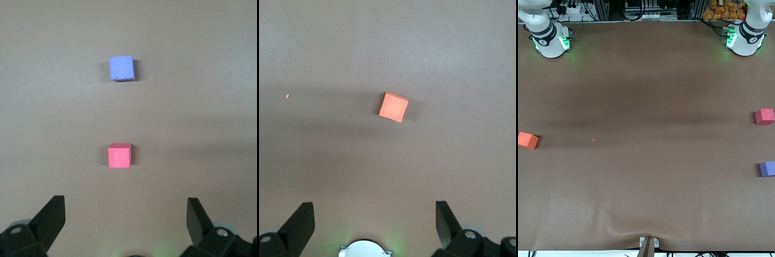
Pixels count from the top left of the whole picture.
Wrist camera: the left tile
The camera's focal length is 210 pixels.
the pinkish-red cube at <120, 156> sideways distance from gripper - 4.5 cm to the left
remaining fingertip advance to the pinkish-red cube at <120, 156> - 42.8 cm
